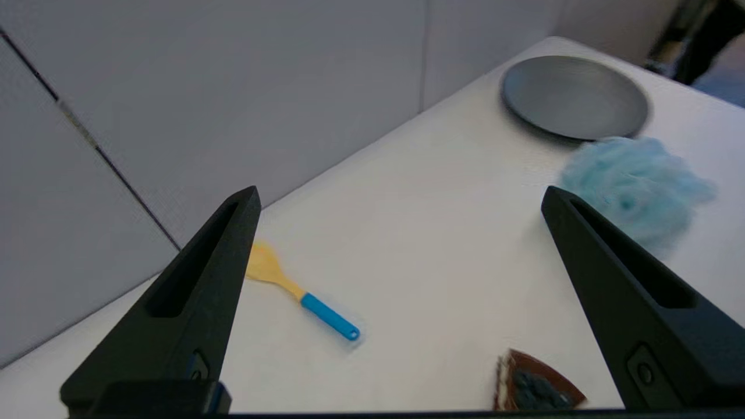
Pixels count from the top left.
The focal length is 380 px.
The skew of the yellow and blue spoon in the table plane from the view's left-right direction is 44 degrees.
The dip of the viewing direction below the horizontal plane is 51 degrees.
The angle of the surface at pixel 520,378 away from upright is 77 degrees.
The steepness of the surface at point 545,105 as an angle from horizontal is 2 degrees.
